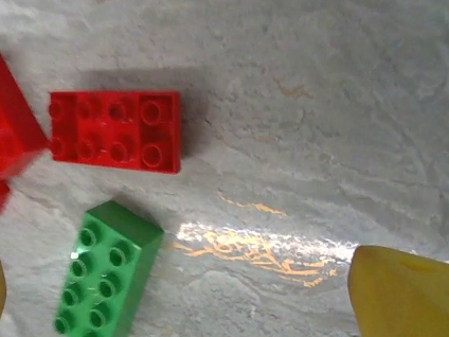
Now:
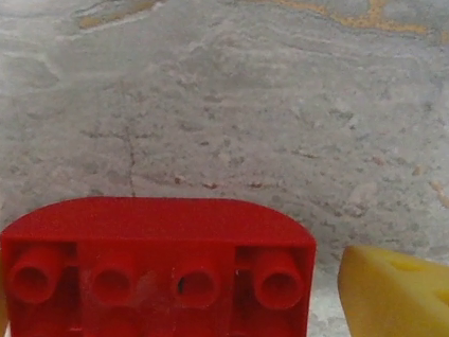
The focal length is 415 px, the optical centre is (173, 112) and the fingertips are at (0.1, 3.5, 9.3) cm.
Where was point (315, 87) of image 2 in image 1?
[202, 23]
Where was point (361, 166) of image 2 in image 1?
[231, 68]
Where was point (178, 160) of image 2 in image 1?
[139, 69]
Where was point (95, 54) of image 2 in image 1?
[103, 15]
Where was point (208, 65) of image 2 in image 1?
[150, 15]
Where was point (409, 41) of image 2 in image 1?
out of view
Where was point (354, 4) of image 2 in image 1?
out of view
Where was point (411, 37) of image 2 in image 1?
out of view
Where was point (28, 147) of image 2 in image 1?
[76, 65]
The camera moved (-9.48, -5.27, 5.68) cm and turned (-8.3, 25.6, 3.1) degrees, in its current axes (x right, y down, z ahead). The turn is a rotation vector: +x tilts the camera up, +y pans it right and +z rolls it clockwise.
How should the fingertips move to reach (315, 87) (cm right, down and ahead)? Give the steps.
In image 1: (202, 23)
Lens distortion: small
Corrected for the turn = (202, 23) rotated by (8.3, -25.6, -3.1) degrees = (-2, -49)
Disparity in x = -2 - 315 = -317 px
Pixels from centre = -2 - 173 = -175 px
Depth = (focal length × move right - pixels from centre × move ahead) / disparity = (415 × (-9.48) - (-175) × 5.68) / (-317) = (-3934.2 - (-994)) / (-317) = -2940.2 / (-317) = 9.3 cm
Right of the camera = (x - centre x) × depth / focal length = (315 - 173) × 9.3 / 415 = 3.2 cm
Down from the camera = (y - centre y) × depth / focal length = (87 - 112) × 9.3 / 415 = -0.6 cm
From the fingertips = (right, down, depth) - fingertips = (3.2, -0.6, 9.3) - (0.1, 3.5, 9.3) = (3.1, -4.1, 0.0) cm
Would closing now pinch that exact spot? no
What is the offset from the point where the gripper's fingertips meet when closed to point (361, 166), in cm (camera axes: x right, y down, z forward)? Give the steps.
In image 1: (231, 68)
Lens distortion: small
Corrected for the turn = (231, 68) rotated by (8.3, -25.6, -3.1) degrees = (35, 4)
Disparity in x = 35 - 361 = -326 px
Pixels from centre = 35 - 173 = -138 px
Depth = (focal length × move right - pixels from centre × move ahead) / disparity = (415 × (-9.48) - (-138) × 5.68) / (-326) = (-3934.2 - (-783.84)) / (-326) = -3150.36 / (-326) = 9.7 cm
Right of the camera = (x - centre x) × depth / focal length = (361 - 173) × 9.7 / 415 = 4.4 cm
Down from the camera = (y - centre y) × depth / focal length = (166 - 112) × 9.7 / 415 = 1.3 cm
From the fingertips = (right, down, depth) - fingertips = (4.4, 1.3, 9.7) - (0.1, 3.5, 9.3) = (4.3, -2.2, 0.4) cm
Would closing now pinch that exact spot? no
